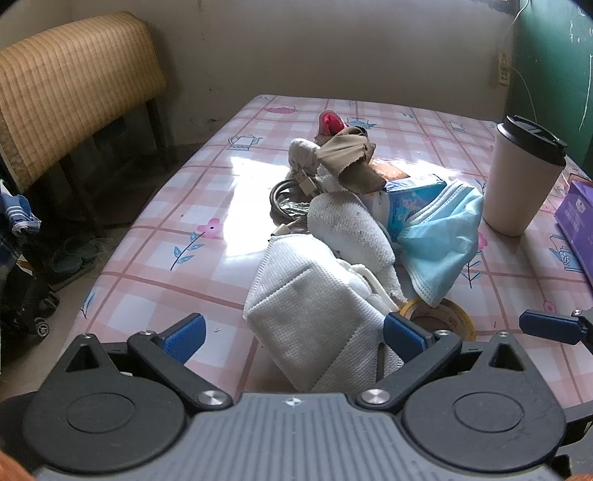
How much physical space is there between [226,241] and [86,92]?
0.795 m

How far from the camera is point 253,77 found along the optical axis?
982mm

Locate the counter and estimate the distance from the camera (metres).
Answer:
(193, 207), 0.279 metres

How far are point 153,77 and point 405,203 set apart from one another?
1.056m

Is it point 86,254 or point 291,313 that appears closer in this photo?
point 291,313

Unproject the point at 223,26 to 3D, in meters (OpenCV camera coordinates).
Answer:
(-0.296, -0.923, 0.812)

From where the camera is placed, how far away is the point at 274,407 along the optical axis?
0.187ft

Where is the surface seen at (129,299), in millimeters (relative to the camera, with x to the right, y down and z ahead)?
(-135, 37, 192)

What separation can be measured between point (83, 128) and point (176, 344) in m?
0.851

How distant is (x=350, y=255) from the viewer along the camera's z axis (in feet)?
0.629

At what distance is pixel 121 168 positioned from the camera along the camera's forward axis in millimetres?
1220

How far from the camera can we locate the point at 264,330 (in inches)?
6.00

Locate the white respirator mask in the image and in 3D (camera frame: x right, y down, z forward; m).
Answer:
[315, 315], at (0.010, 0.033, 0.146)

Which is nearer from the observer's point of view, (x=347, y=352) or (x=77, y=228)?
(x=347, y=352)

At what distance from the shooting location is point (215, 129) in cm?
116.7

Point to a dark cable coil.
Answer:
(285, 196)

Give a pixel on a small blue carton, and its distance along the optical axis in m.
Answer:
(411, 200), 0.215 m

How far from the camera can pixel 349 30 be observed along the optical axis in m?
0.809

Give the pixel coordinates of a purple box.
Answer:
(574, 222)

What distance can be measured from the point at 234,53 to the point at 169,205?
3.280 feet

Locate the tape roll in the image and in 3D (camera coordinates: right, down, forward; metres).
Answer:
(444, 315), at (0.105, 0.044, 0.173)

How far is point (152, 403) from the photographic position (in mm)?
53
